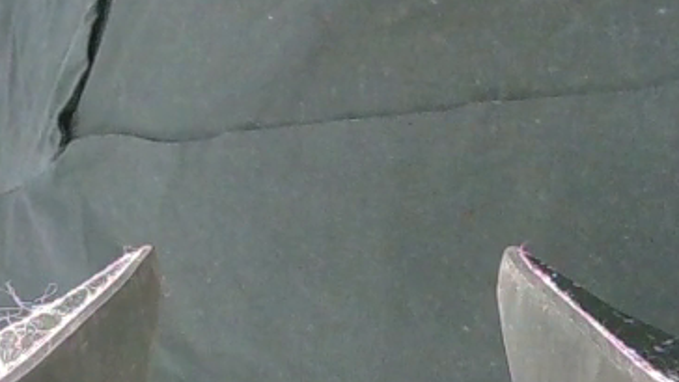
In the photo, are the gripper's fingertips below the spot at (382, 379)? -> no
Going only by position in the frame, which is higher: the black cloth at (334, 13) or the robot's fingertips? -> the black cloth at (334, 13)
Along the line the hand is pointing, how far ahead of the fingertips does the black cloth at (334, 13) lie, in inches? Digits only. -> 5.7
